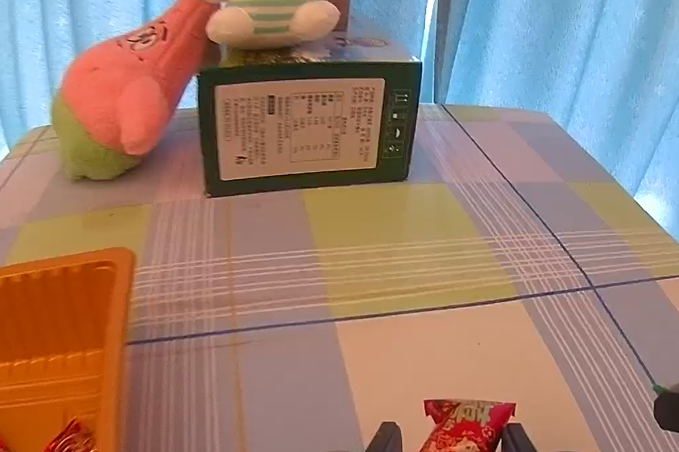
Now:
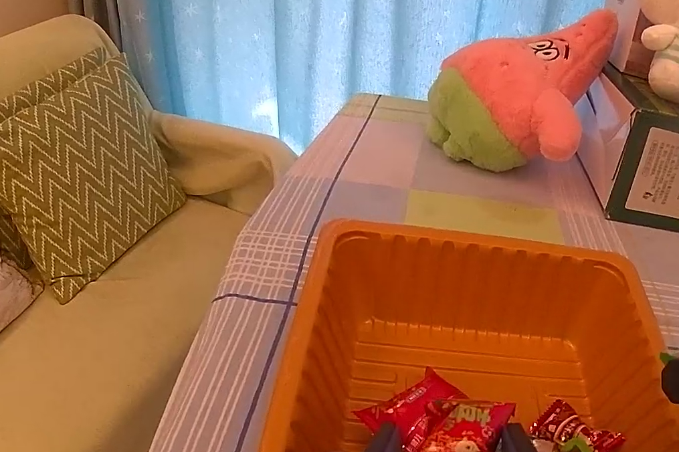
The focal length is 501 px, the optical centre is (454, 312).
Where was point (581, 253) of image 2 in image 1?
[81, 259]
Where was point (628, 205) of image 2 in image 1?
[224, 176]
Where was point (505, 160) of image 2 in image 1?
[110, 166]
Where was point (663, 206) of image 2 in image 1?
[264, 166]
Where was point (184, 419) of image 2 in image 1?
out of view
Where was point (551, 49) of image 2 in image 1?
[151, 36]
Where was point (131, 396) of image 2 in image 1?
out of view
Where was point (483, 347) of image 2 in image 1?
[32, 376]
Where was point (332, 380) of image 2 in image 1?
out of view
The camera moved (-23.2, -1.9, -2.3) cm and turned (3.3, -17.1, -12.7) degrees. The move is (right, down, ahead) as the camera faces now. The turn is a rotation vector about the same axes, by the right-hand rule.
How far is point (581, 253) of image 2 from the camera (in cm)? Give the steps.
In image 1: (81, 259)
Lens distortion: too large to triangulate
Depth ~ 33.9 cm
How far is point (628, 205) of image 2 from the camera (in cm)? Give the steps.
In image 1: (224, 176)
Lens distortion: too large to triangulate
Depth ~ 49.0 cm
